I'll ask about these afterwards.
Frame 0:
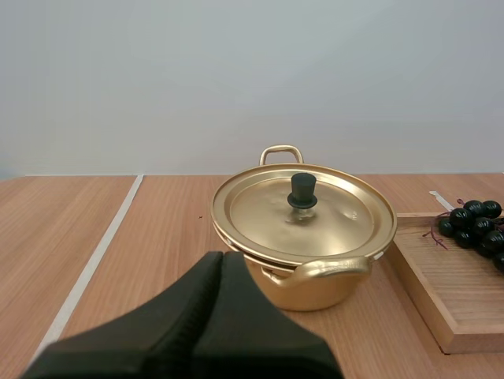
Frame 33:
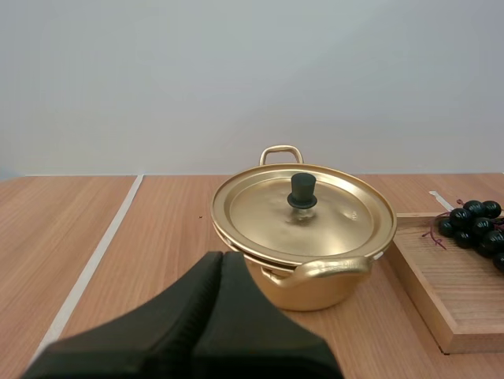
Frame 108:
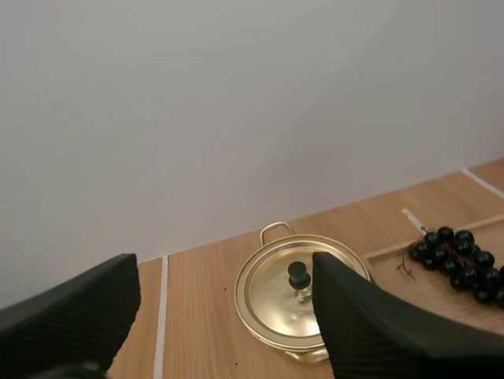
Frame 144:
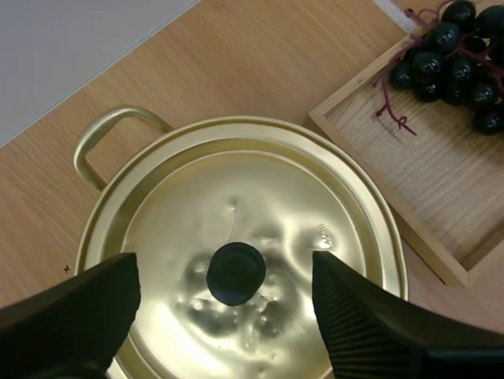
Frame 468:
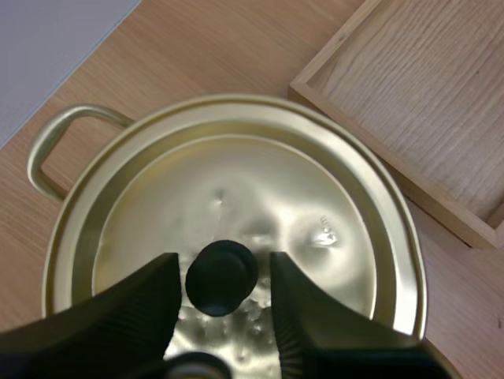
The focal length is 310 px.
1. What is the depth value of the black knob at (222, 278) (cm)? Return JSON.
{"answer_cm": 11.0}
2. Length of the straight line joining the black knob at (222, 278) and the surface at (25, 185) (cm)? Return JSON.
{"answer_cm": 20.6}
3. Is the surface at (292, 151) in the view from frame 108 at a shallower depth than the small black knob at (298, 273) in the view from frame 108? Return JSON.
{"answer": false}
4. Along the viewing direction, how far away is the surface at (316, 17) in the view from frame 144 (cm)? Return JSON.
{"answer_cm": 26.3}
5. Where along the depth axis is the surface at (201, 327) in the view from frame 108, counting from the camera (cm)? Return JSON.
{"answer_cm": 44.5}
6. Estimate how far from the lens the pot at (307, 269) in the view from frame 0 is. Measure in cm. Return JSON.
{"answer_cm": 19.8}
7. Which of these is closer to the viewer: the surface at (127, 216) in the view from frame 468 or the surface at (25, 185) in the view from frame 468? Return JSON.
{"answer": "surface at (127, 216) in the view from frame 468"}
